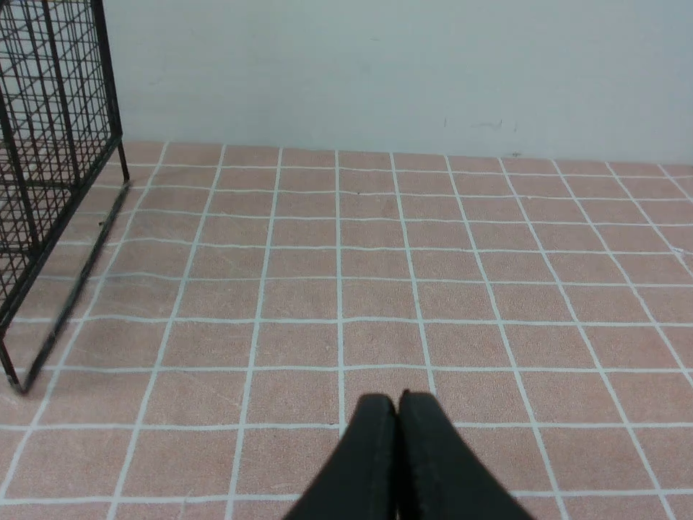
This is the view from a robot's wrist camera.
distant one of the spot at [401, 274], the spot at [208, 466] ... The spot at [401, 274].
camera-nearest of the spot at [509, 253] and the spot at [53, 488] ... The spot at [53, 488].
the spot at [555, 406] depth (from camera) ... 37.5 cm.
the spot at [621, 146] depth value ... 65.1 cm.
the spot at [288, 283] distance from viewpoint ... 46.3 cm.
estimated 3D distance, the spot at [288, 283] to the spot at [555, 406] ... 19.7 cm.
